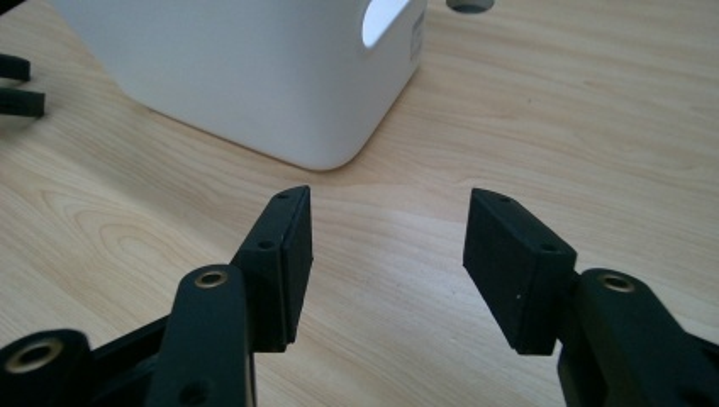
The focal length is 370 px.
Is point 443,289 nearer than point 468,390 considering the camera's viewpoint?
No

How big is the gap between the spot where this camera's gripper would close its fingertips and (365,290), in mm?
123

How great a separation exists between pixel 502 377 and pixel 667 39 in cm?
33.8

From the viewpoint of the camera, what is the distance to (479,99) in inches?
12.08

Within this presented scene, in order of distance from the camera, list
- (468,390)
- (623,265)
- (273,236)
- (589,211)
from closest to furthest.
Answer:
(273,236) < (468,390) < (623,265) < (589,211)

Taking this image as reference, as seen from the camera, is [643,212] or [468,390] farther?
[643,212]

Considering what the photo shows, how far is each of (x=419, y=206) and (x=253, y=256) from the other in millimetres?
193

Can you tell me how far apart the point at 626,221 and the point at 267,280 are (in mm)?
250

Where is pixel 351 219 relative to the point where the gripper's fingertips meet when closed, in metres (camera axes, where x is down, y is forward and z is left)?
(0.002, 0.143, 0.013)

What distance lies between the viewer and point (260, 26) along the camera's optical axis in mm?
173

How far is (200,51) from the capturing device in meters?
0.211

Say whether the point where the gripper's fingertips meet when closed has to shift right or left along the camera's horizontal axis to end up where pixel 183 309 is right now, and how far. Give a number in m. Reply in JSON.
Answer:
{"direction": "left", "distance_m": 0.039}

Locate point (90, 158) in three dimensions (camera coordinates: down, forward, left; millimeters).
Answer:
(-40, 315, 230)

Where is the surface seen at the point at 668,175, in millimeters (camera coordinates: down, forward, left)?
(-20, 251, -214)

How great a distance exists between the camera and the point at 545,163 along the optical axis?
265 mm

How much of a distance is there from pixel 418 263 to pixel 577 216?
0.362 feet

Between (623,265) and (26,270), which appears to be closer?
(623,265)

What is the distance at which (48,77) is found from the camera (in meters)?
0.388

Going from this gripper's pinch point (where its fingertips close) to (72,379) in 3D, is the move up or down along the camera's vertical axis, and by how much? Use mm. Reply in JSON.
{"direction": "down", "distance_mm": 17}

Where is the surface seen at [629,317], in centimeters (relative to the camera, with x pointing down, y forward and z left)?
(1.9, 6.0, -4.5)

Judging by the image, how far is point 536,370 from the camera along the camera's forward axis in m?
0.194

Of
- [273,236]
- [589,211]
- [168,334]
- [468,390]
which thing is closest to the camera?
[168,334]

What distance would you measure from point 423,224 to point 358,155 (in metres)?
0.078

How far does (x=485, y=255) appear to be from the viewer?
3.71 inches

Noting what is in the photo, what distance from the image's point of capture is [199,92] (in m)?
0.253

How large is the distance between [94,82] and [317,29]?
325 mm

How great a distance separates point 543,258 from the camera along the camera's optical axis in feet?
0.238
